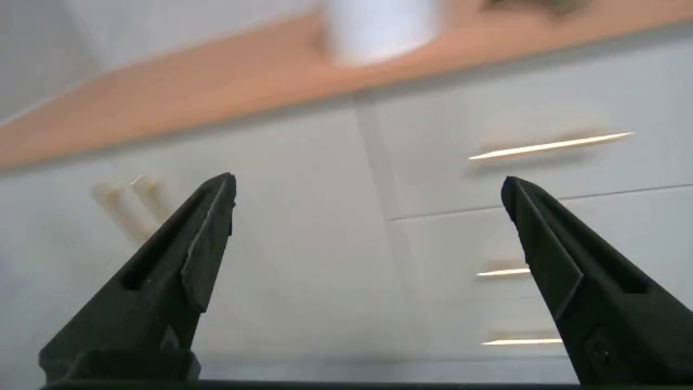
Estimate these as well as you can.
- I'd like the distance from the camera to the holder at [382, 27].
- approx. 401 millimeters
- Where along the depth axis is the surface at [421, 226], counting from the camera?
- approx. 567 millimeters
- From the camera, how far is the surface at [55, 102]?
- approx. 877 millimeters
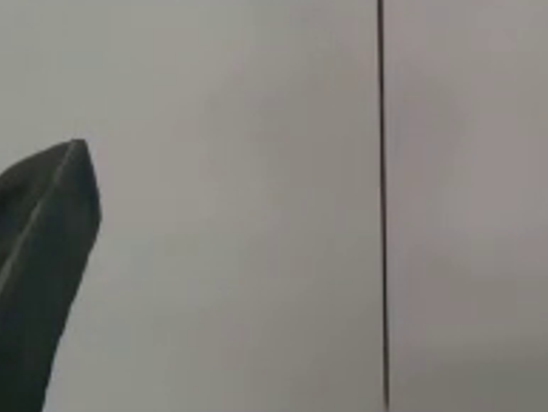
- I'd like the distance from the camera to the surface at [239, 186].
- approx. 586 millimeters
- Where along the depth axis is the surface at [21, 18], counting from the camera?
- approx. 523 millimeters
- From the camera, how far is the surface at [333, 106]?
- approx. 539 millimeters
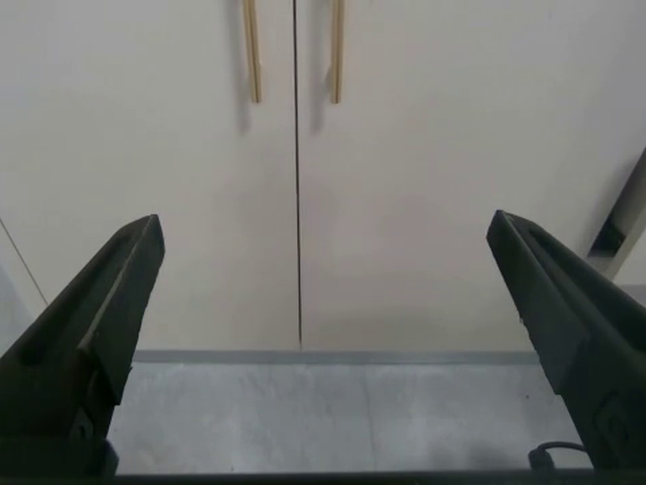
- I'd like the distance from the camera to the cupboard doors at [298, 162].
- approx. 505 millimeters
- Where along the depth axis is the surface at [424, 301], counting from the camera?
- approx. 674 millimeters
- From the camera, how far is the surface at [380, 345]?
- approx. 747 millimeters
